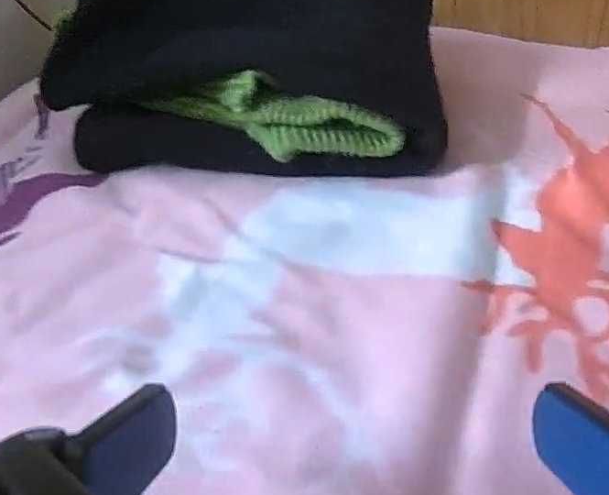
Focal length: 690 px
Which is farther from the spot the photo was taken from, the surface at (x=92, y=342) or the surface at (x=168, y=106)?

the surface at (x=168, y=106)

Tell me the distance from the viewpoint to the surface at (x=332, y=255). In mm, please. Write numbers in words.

two hundred forty-three millimetres

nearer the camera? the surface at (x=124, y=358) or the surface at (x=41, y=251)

the surface at (x=124, y=358)

